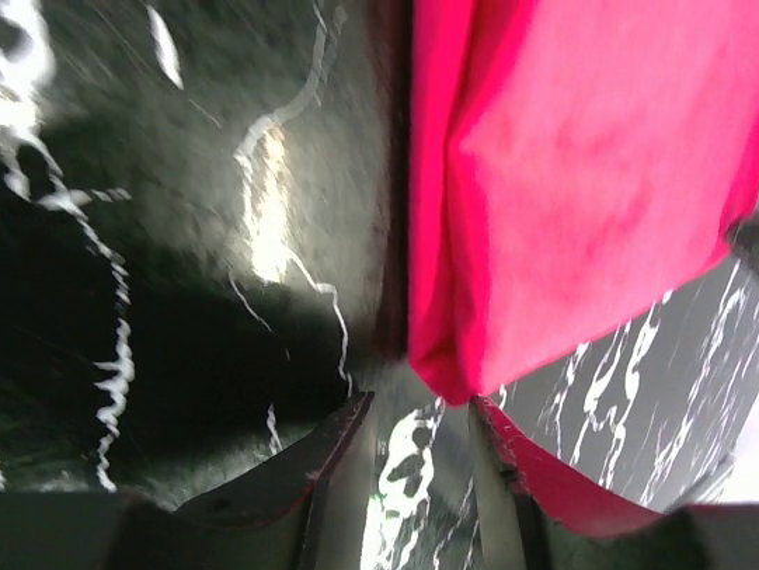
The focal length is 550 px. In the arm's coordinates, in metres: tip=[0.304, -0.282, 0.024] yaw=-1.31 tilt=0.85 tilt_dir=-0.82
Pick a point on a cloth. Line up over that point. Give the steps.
Cloth: at (595, 134)
Going straight down, the gripper lands at: (386, 392)
Gap right in the picture ≈ 0.059 m
Gap up in the picture ≈ 0.068 m
Picture right, in the arm's axes = (cos(yaw), sin(yaw)) = (cos(-1.31), sin(-1.31)) = (0.258, -0.966)
Picture up, in the arm's axes = (-sin(yaw), cos(yaw)) = (0.966, 0.258)
Move = gap right × picture right + gap up × picture up = 0.059 × (0.258, -0.966) + 0.068 × (0.966, 0.258) = (0.081, -0.039) m
Target = tip + move = (0.304, -0.282) + (0.081, -0.039) = (0.385, -0.321) m
Distance to move = √(0.081² + (-0.039)²) = 0.090 m
Lined up before moving (within 0.02 m)? 0.090 ≥ 0.02, so no
